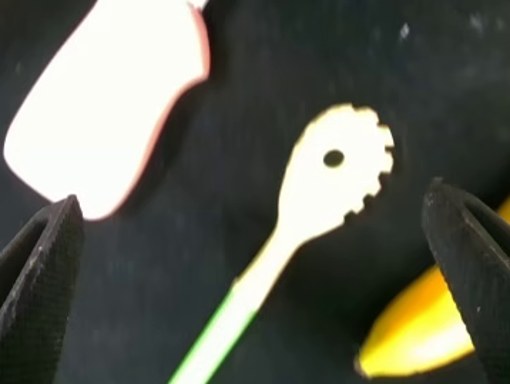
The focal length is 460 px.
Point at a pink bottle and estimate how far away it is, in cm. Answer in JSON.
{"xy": [131, 59], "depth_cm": 17.7}
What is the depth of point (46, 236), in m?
0.10
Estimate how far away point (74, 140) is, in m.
0.18
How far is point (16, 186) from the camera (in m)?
0.22
